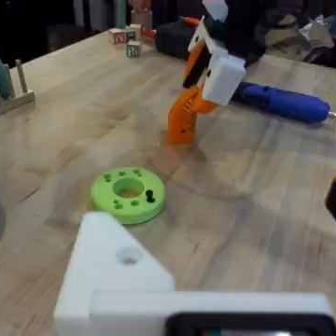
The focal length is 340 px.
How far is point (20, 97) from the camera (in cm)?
58.6
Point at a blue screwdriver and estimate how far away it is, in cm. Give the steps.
Location: (283, 101)
Opposite edges: (279, 114), (285, 90)
Size in the image = √((285 − 279)² + (114 − 90)²) = 25 px
Real size ≈ 4.5 cm
Distance = focal length × real size / size in the image = 340 × 4.5 / 25 = 61.2 cm
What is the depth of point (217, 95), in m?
0.410
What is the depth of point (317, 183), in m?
0.478
